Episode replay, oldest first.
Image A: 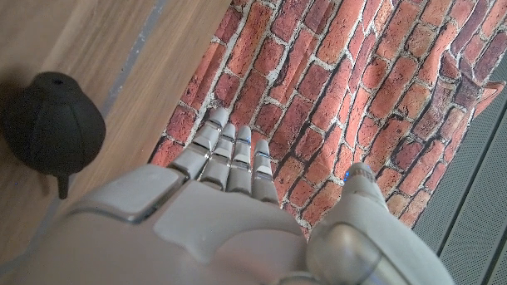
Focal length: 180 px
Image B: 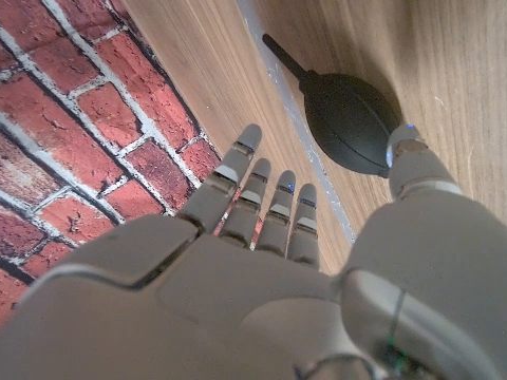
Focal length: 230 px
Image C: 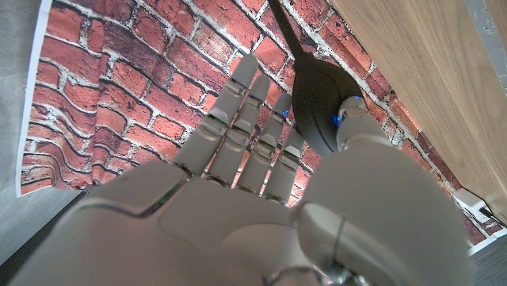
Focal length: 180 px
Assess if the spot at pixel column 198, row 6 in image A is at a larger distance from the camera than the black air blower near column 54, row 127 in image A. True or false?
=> True.
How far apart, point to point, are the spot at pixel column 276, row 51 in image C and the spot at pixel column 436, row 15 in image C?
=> That's roughly 32.4 centimeters.
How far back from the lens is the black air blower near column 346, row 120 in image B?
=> It's 14.9 centimeters away.
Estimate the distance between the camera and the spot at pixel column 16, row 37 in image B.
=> Around 37.7 centimeters.
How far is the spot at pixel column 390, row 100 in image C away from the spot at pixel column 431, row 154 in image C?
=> Roughly 27.4 centimeters in a straight line.
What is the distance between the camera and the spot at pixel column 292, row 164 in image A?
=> Roughly 57.0 centimeters from the viewpoint.
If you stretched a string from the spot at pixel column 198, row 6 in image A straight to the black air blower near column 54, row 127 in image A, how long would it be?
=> My estimate is 29.9 centimeters.
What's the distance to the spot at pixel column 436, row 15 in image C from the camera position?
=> Close to 25.4 centimeters.
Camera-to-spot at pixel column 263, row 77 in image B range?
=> Close to 25.1 centimeters.
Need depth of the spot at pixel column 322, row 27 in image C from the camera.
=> It's about 47.3 centimeters away.
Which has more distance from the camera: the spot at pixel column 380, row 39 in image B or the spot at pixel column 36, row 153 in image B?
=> The spot at pixel column 36, row 153 in image B, it's more distant.
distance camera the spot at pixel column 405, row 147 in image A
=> Somewhere near 58.8 centimeters.
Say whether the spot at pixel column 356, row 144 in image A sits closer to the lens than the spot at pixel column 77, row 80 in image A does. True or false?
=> False.
